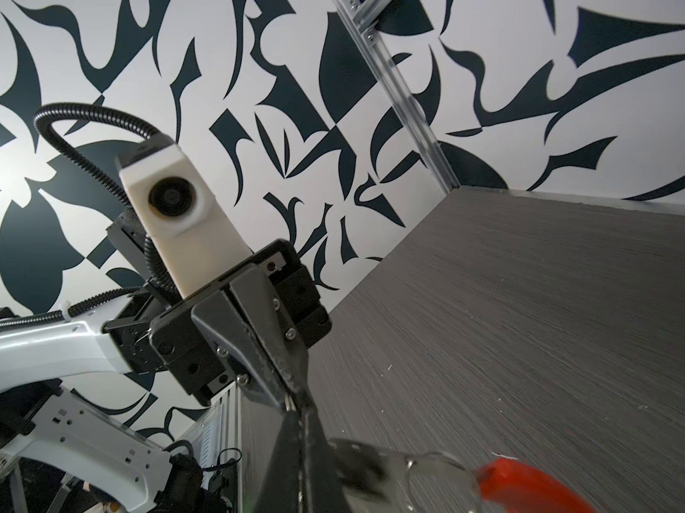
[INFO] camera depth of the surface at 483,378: 390 millimetres.
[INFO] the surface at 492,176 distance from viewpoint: 659 millimetres.
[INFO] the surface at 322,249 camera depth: 735 millimetres.
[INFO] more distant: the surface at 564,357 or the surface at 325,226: The surface at 325,226.
